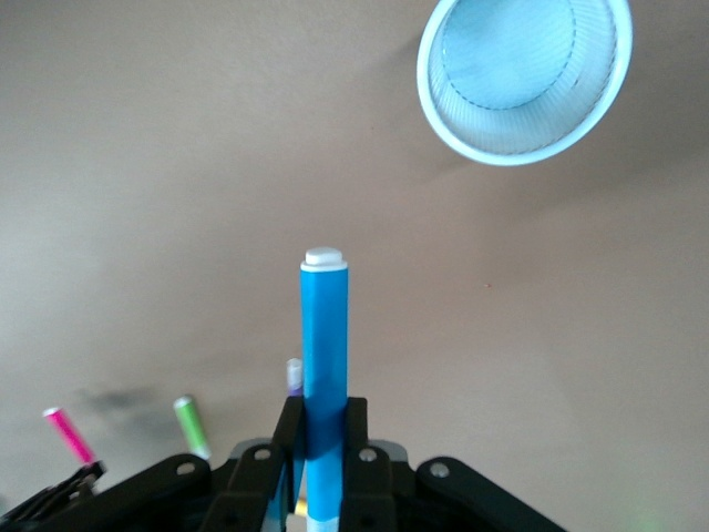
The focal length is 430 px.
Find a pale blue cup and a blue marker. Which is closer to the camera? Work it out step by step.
Pale blue cup: at (522, 72), depth ≈ 26.8 cm
Blue marker: at (324, 343), depth ≈ 13.5 cm
Compare the depths: 13.5 < 26.8
Closer: blue marker
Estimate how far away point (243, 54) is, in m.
0.308
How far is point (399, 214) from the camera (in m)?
0.348
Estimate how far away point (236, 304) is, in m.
0.447
